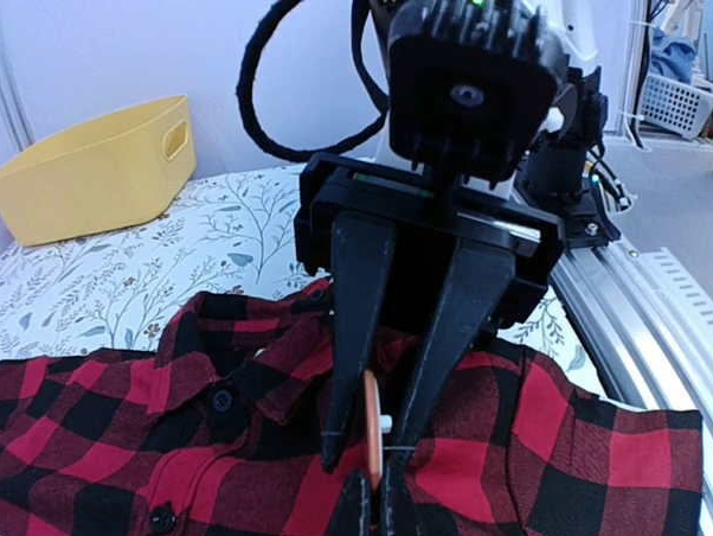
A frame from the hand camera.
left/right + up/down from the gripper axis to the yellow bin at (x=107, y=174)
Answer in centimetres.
29.8 centimetres to the left, then 3.1 centimetres up
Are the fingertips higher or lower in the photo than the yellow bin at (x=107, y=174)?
lower
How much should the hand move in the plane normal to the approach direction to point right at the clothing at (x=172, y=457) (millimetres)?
94 millimetres to the left, then 57 millimetres down
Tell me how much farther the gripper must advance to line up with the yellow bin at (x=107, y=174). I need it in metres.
about 0.324 metres
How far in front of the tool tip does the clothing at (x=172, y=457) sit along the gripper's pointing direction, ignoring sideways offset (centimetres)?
about 4.6 centimetres
